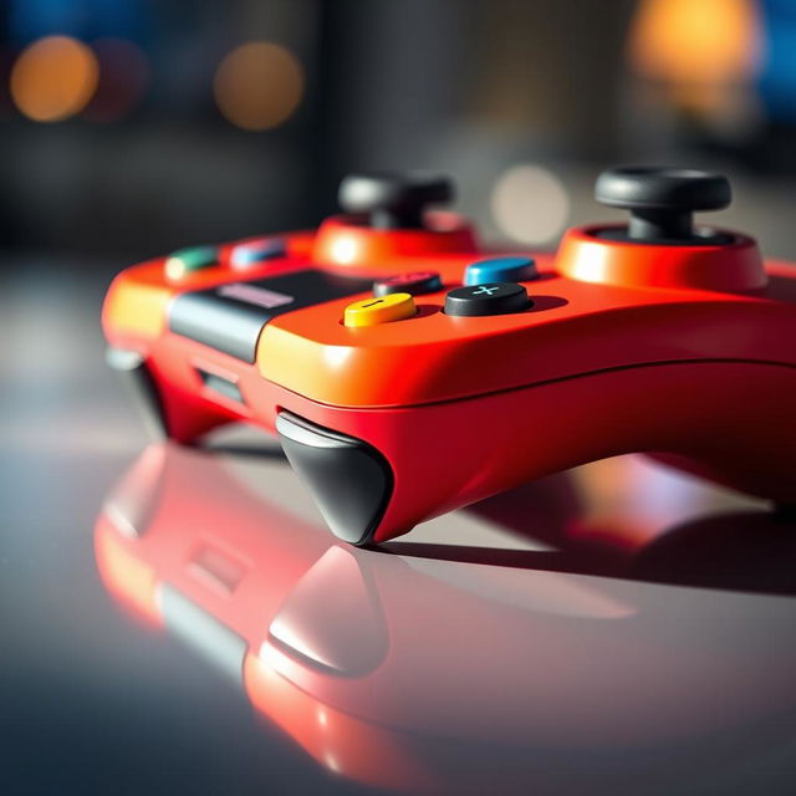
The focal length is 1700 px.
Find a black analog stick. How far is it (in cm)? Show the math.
Position in the image: (663, 200)
Endpoints: (595, 194), (728, 204)
Span in pixels = √((728 - 595)² + (204 - 194)²) = 133 px
Real span ≈ 2.0 cm
Depth = focal length × real span / span in pixels = 1700 × 2.0 / 133 = 25.6 cm
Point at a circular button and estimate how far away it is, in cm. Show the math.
Position in the image: (488, 300)
Endpoints: (445, 302), (527, 297)
Span in pixels = √((527 - 445)² + (302 - 297)²) = 82 px
Real span ≈ 1.1 cm
Depth = focal length × real span / span in pixels = 1700 × 1.1 / 82 = 22.8 cm
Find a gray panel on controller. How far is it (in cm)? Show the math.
Position in the image: (254, 306)
Endpoints: (169, 328), (368, 279)
Span in pixels = √((368 - 169)² + (328 - 279)²) = 205 px
Real span ≈ 3.2 cm
Depth = focal length × real span / span in pixels = 1700 × 3.2 / 205 = 26.5 cm
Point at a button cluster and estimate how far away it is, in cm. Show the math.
Position in the image: (460, 301)
Endpoints: (346, 309), (537, 274)
Span in pixels = √((537 - 346)² + (309 - 274)²) = 194 px
Real span ≈ 2.7 cm
Depth = focal length × real span / span in pixels = 1700 × 2.7 / 194 = 23.7 cm
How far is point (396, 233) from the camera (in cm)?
28.7
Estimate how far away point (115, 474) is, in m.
0.280
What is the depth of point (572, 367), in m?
0.233
